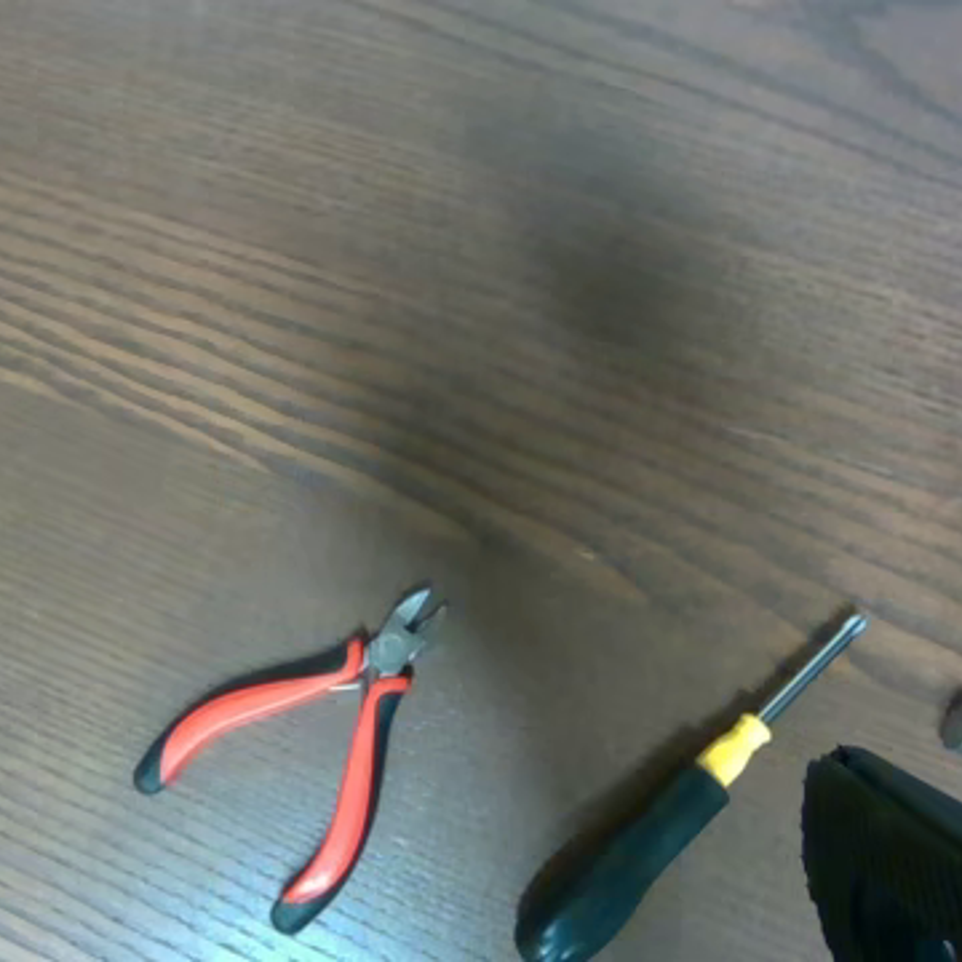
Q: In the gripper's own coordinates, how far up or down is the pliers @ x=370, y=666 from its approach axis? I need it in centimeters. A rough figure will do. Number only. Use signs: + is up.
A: -10
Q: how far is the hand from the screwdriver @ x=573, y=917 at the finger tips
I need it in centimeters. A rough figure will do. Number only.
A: 19
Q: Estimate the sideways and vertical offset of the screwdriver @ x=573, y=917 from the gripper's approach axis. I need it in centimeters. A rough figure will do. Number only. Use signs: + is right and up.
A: (6, -15)
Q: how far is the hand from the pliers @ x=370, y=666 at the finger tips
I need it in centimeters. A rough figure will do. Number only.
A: 19
